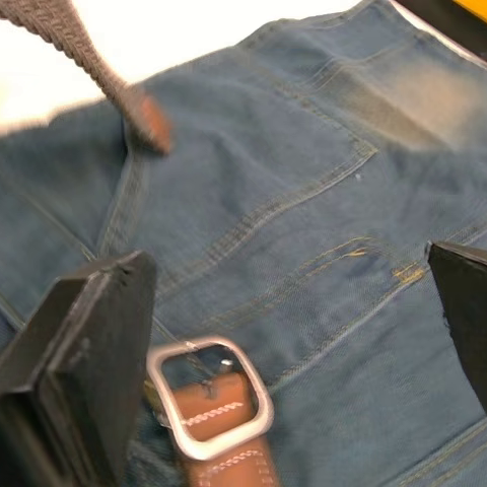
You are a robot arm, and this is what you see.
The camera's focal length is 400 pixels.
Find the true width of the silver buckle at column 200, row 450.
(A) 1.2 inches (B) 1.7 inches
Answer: (B) 1.7 inches
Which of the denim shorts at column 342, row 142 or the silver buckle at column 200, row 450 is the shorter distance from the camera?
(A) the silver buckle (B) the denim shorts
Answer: (A) the silver buckle
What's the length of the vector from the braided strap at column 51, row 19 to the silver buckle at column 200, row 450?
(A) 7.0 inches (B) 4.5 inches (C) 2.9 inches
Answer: (A) 7.0 inches
